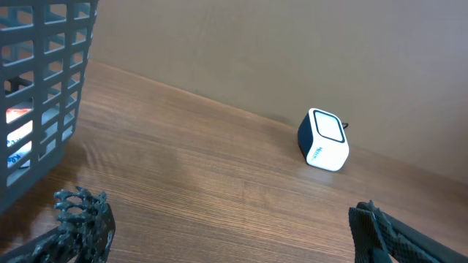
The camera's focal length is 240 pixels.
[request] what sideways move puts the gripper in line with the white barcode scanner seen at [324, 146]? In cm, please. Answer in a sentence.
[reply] In the left-right direction, the white barcode scanner seen at [324, 146] is displaced from the claw by 18.5 cm to the right.
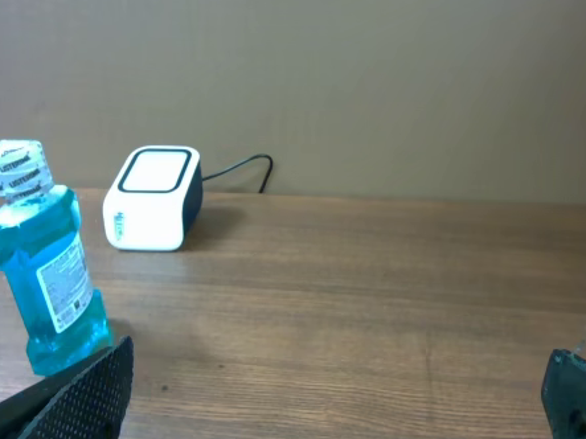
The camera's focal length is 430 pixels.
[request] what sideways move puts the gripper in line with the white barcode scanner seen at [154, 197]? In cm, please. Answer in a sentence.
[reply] In the left-right direction, the white barcode scanner seen at [154, 197] is displaced from the claw by 20.5 cm to the left.
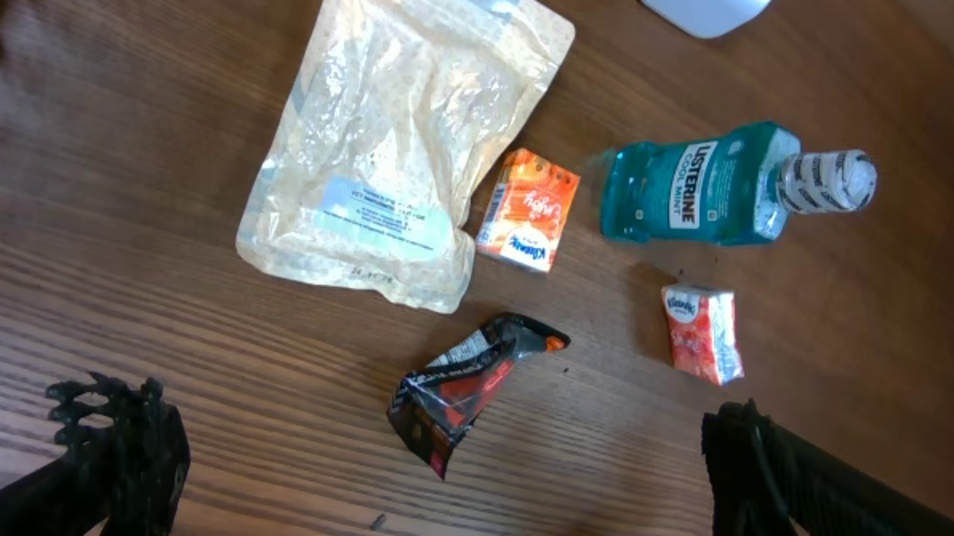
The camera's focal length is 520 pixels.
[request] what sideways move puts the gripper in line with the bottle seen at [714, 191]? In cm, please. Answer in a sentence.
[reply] In the left-right direction, the bottle seen at [714, 191] is displaced from the claw by 15.9 cm to the right.
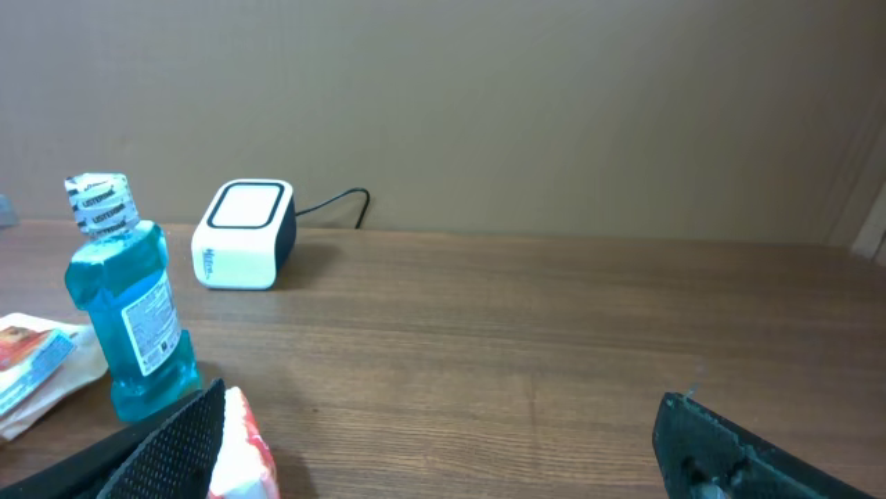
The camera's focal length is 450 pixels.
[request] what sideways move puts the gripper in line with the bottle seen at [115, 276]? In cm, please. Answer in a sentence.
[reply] In the left-right direction, the bottle seen at [115, 276] is displaced from the claw by 20.0 cm to the left.
